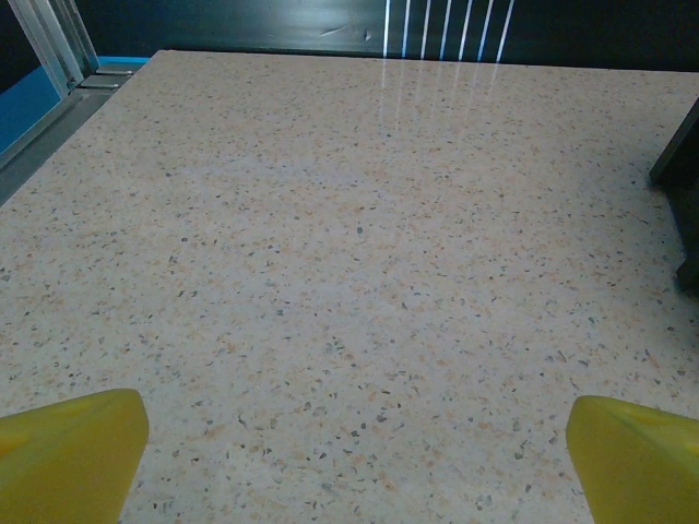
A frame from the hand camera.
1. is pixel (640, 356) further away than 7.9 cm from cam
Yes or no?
yes
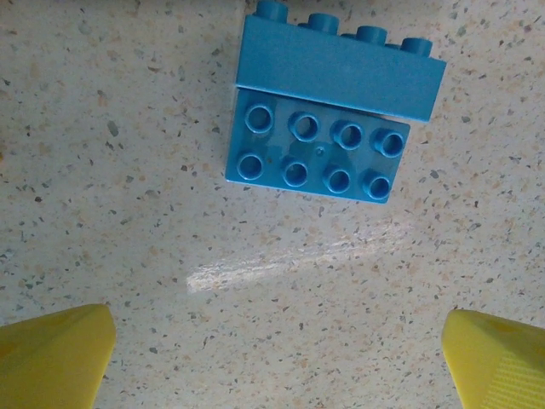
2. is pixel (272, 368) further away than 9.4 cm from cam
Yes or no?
yes
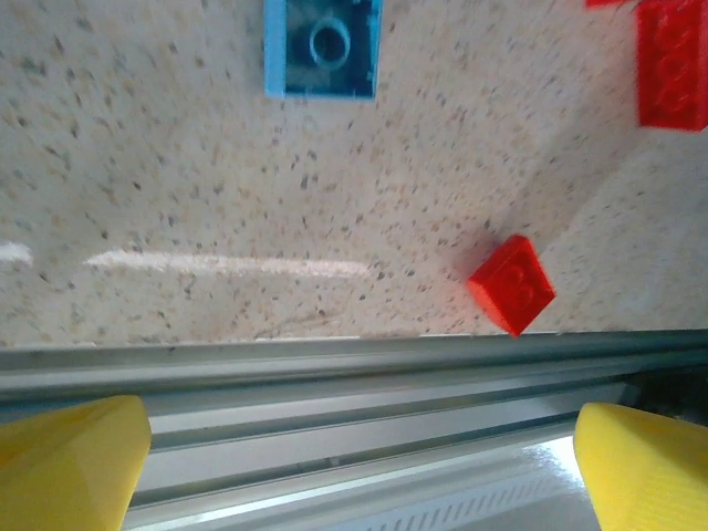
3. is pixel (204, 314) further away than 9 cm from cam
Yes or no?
yes
